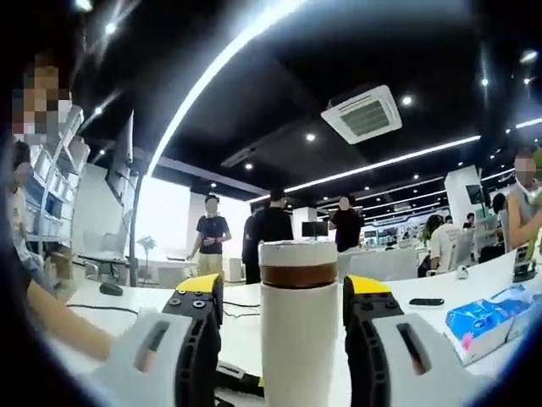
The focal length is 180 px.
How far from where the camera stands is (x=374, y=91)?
62.15 inches

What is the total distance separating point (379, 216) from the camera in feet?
17.686

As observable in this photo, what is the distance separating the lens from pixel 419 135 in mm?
2560

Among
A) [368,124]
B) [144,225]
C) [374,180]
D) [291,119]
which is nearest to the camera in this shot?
[368,124]

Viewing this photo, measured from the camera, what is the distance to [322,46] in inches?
54.70

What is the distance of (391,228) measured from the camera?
512.3 cm

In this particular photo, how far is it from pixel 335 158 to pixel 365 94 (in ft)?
6.769

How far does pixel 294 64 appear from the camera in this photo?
5.486 ft

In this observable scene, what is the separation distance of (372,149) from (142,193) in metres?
5.306

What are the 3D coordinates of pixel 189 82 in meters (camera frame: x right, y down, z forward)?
(-1.190, -1.479, 1.753)

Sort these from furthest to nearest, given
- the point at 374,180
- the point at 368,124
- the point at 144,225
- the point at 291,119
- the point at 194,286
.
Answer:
1. the point at 374,180
2. the point at 144,225
3. the point at 291,119
4. the point at 368,124
5. the point at 194,286

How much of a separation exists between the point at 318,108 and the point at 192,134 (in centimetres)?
219.1

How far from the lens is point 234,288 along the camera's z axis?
2.622 ft

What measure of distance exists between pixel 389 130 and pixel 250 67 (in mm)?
2101

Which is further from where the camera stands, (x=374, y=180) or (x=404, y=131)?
(x=374, y=180)

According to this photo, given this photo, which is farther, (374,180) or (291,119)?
(374,180)

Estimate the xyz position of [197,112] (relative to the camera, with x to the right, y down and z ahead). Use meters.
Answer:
(-1.284, -1.300, 2.334)

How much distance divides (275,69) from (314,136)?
1510 millimetres

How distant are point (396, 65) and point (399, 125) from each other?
0.909m

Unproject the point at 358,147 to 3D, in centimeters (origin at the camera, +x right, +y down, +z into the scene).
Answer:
(154.5, -98.0, 322.8)

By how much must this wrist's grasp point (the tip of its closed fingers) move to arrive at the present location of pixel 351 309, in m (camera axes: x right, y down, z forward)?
(0.025, 0.003, -0.054)

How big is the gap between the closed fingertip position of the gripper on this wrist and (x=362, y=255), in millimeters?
1059

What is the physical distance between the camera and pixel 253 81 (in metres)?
1.908

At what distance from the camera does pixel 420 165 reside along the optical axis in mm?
3651

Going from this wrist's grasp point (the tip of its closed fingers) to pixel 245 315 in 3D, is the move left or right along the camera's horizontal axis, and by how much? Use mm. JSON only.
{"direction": "left", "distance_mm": 119}

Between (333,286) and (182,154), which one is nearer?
(333,286)

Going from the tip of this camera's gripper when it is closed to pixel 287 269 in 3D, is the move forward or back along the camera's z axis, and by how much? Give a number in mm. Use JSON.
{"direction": "back", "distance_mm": 22}
